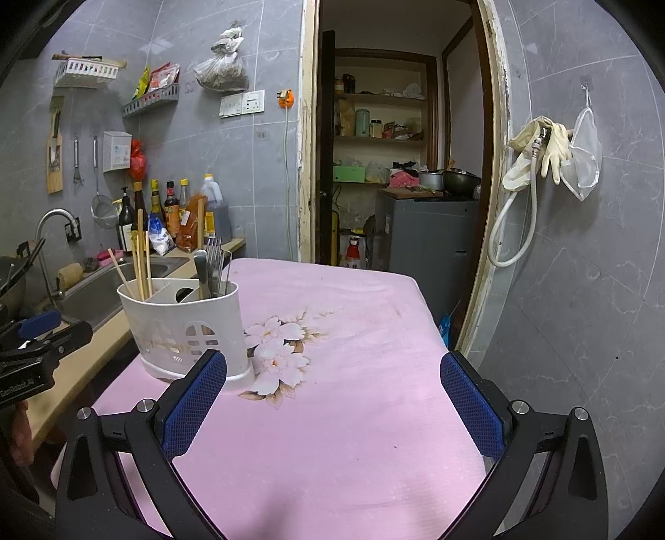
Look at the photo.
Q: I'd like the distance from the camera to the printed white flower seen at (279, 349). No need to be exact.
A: 0.36 metres.
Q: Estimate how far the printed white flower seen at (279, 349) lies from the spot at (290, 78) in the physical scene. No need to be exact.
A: 0.84 metres.
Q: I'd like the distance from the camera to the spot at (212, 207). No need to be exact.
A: 0.77 metres.
